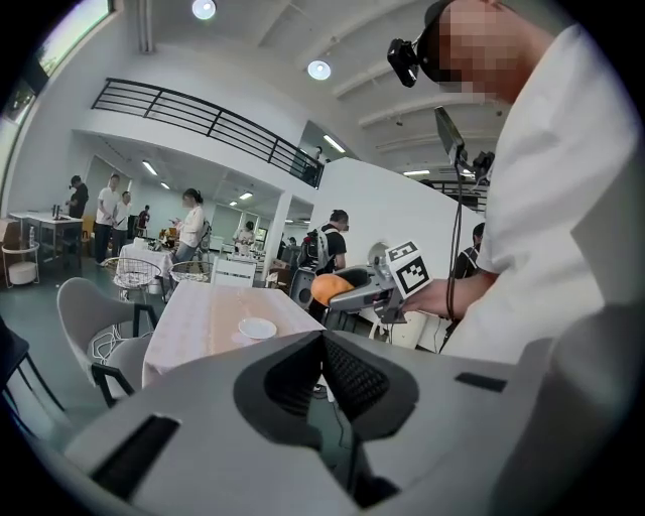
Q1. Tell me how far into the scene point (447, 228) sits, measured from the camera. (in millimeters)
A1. about 1758 millimeters

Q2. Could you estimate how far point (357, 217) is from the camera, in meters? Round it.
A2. about 2.77 meters

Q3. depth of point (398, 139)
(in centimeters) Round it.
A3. about 388 centimeters

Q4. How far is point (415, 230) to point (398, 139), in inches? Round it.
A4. about 157 inches

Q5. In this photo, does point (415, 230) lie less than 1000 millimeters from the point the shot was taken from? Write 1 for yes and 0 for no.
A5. 0

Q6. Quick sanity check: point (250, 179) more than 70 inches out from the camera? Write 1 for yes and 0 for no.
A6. 1

